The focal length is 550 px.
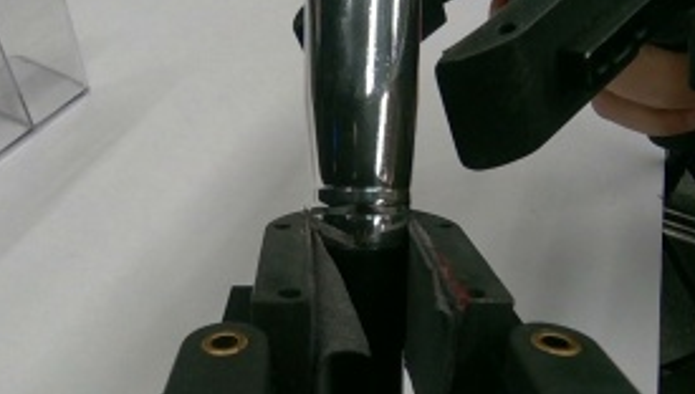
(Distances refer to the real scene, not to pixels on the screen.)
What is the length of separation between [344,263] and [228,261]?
151 mm

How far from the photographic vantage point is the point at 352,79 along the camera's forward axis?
0.081 meters

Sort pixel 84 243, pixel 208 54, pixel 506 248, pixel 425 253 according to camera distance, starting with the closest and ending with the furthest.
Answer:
pixel 425 253 → pixel 84 243 → pixel 506 248 → pixel 208 54

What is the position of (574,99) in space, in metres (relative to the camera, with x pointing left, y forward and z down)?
(-0.038, 0.098, -0.016)

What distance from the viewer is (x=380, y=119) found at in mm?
82

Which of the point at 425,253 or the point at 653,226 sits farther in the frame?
the point at 653,226

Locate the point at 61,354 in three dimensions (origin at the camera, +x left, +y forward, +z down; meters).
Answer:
(0.103, 0.187, 0.057)

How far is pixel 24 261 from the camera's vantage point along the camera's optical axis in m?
0.212

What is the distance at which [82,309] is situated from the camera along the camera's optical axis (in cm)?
20.1

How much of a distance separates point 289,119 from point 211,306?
0.395 feet

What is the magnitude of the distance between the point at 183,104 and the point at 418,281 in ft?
0.791

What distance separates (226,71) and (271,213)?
11.0 cm

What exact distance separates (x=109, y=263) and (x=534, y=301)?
0.175 m

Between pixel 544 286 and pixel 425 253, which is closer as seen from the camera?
pixel 425 253

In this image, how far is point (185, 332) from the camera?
0.657ft

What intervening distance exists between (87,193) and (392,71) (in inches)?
7.95

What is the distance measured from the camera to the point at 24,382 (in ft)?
0.584

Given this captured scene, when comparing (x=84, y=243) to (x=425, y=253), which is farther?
(x=84, y=243)

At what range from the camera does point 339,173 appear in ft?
0.274

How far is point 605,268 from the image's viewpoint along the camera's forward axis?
247 mm

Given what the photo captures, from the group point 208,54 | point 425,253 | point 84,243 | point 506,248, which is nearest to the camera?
point 425,253

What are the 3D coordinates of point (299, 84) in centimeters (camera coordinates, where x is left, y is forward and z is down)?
(2.8, 31.6, -6.4)

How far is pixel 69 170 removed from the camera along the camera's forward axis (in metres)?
0.249
